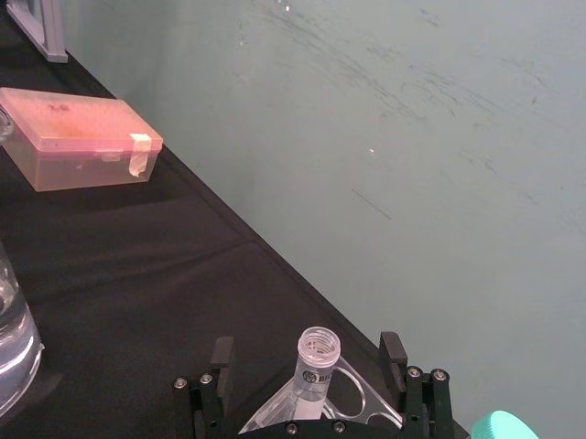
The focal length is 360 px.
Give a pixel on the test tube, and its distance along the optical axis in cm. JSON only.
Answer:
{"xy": [316, 361], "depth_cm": 14.7}

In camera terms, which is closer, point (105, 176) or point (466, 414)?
point (105, 176)

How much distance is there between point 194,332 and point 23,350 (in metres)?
0.121

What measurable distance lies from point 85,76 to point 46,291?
1.249ft

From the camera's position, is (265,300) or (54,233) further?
(265,300)

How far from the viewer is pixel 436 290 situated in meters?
0.660

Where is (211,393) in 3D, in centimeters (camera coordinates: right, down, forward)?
(-2.8, 6.1, 12.5)

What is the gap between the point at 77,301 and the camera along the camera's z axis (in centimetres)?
25.5

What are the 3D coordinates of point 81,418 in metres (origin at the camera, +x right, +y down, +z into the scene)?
(-0.119, 0.113, 0.203)

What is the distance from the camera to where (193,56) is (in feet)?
2.799

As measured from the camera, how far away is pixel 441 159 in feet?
1.989

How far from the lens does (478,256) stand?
605 mm

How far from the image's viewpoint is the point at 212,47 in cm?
81.6

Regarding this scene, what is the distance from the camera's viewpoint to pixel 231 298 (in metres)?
0.324

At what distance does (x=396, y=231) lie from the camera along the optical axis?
2.229 feet

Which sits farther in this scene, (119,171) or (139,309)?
(119,171)

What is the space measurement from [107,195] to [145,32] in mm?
776

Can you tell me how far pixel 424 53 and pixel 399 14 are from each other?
8.0cm
